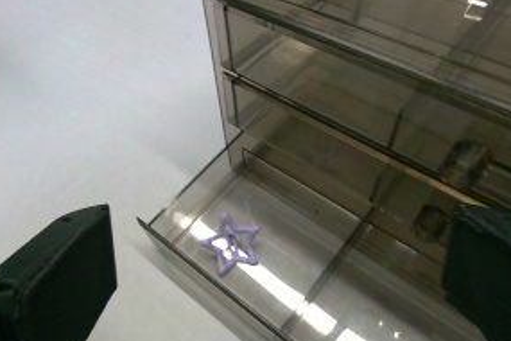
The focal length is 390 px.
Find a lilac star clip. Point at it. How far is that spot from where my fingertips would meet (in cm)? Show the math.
Where the fingertips would meet: pixel (275, 218), depth ≈ 11.2 cm
Lilac star clip: pixel (233, 252), depth ≈ 19.5 cm
Forward = object depth - fingertip depth = 19.5 - 11.2 = 8.3 cm
Right of the fingertips ≈ -1.4 cm
Down from the fingertips ≈ 2.2 cm
Straight-line distance = √(forward² + right² + down²) = √(8.3² + (-1.4)² + 2.2²) = 8.7 cm
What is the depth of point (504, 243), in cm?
7.4
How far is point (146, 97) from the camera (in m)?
0.269
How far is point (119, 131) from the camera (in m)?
0.252
